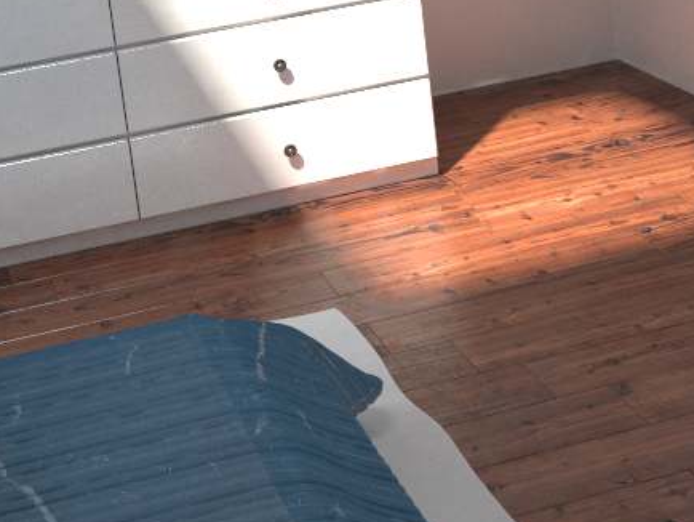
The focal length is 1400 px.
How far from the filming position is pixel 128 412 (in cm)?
205

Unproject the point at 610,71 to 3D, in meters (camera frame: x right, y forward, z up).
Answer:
(0.77, 4.18, 0.55)

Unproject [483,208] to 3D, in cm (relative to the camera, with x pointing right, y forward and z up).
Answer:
(31, 336, 12)

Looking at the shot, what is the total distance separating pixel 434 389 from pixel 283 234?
779 millimetres

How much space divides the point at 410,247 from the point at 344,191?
361 millimetres

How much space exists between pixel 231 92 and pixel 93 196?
1.31 ft

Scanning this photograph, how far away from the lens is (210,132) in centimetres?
330

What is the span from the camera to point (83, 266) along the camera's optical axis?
326 centimetres

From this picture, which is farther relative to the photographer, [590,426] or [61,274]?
[61,274]

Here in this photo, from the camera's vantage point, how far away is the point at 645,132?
12.2ft

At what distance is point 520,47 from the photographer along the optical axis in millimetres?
4158

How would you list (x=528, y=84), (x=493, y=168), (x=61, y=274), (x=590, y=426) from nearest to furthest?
(x=590, y=426), (x=61, y=274), (x=493, y=168), (x=528, y=84)

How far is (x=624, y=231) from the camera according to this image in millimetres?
3189

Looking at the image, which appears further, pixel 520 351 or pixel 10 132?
pixel 10 132

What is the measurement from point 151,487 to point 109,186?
1484mm

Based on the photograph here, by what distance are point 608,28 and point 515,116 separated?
0.54 metres

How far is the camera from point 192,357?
85.8 inches

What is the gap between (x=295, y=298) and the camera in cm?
303

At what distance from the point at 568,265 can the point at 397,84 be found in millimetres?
641

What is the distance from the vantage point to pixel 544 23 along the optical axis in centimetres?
416

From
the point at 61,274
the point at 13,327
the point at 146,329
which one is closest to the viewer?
the point at 146,329

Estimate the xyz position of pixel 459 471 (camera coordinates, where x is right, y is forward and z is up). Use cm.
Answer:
(17, 241, -32)

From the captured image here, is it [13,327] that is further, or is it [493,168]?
[493,168]
